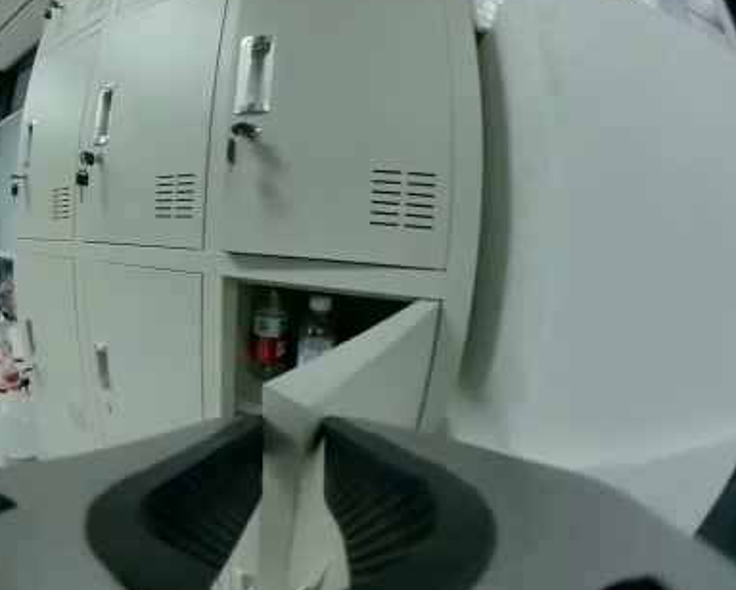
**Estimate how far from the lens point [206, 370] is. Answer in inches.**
13.7

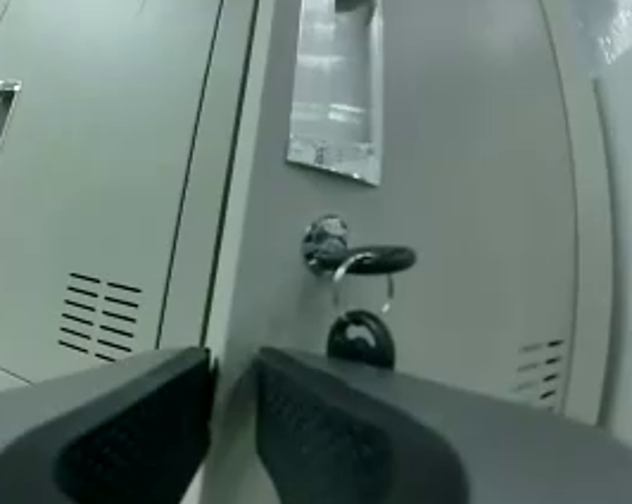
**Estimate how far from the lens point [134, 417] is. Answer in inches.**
2.8

